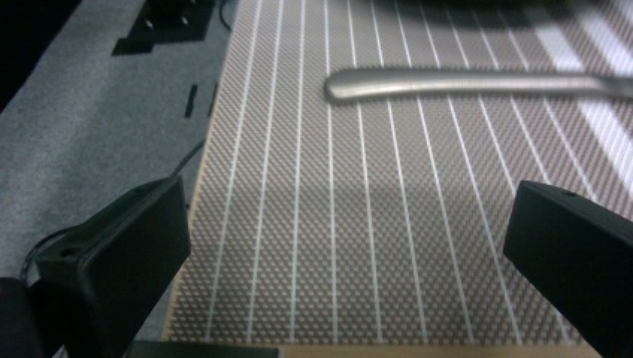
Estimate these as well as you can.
If I'm looking through this camera, how far away is pixel x=391, y=124? 13.3 centimeters
What distance separates the knife handle seen at x=463, y=82 from the camera? 14.1 centimeters
Seen from the camera, which is farther off, pixel x=99, y=26 or pixel x=393, y=137? pixel x=99, y=26
